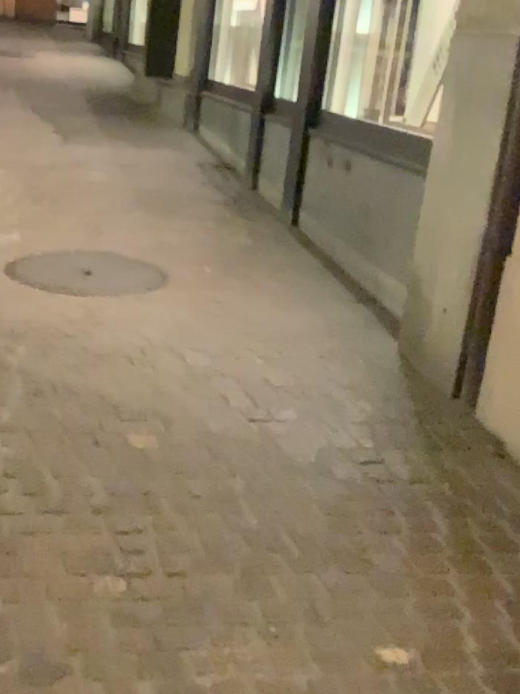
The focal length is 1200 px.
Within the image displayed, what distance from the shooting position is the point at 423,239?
439 cm

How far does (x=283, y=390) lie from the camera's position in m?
3.97

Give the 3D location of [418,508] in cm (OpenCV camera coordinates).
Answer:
(42, 43, 319)

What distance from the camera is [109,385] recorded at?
3851mm

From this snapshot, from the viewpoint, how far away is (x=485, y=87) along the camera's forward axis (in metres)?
4.06

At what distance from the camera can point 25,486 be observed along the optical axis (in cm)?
309

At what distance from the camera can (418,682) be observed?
2.38m

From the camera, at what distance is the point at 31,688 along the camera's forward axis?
2.24 meters

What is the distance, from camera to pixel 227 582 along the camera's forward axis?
107 inches

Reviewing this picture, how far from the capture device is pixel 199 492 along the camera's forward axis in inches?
124

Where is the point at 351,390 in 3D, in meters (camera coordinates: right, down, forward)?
(0.30, 0.15, 4.04)
